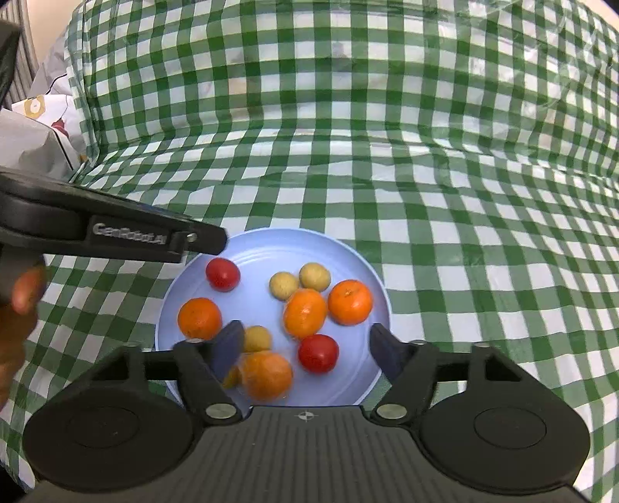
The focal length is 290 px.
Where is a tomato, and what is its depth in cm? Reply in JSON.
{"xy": [317, 352], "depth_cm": 20.5}
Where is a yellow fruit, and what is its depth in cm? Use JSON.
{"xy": [257, 337], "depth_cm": 22.3}
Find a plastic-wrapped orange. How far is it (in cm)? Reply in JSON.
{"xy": [267, 374], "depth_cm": 18.5}
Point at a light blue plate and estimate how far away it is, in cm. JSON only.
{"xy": [363, 271], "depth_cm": 25.6}
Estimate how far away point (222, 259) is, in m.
0.266
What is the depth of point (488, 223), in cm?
31.2
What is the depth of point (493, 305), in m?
0.247
